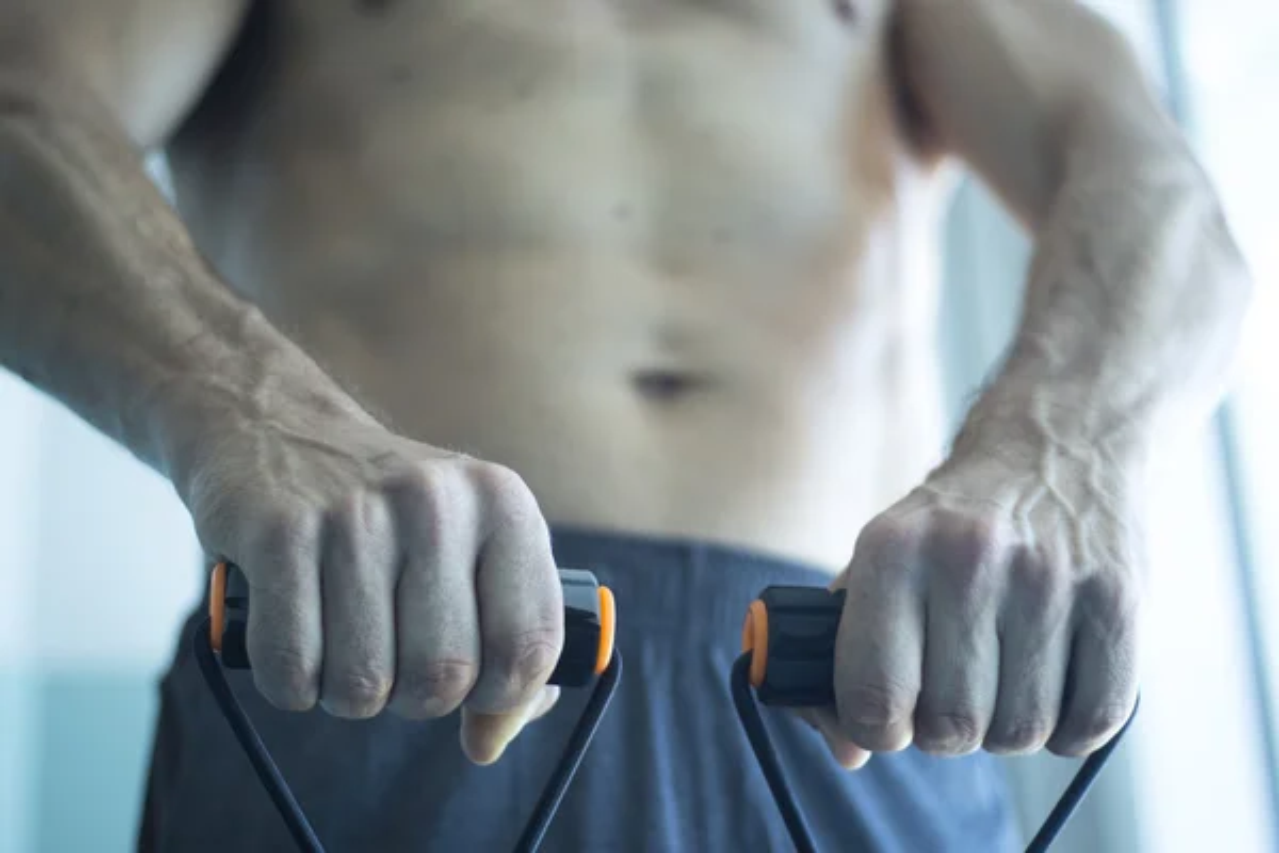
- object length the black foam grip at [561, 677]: 0.125m
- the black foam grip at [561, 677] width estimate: 0.037m
